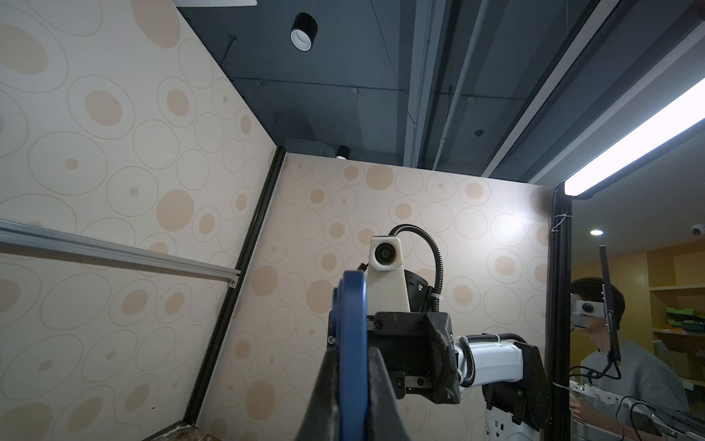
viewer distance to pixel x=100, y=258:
50.1 centimetres
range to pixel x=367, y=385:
7.3 centimetres
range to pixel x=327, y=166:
97.3 centimetres
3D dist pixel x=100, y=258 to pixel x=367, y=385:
66.7 centimetres
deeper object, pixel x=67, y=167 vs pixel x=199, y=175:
pixel x=199, y=175
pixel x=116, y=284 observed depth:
53.9 centimetres
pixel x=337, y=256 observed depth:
86.8 centimetres
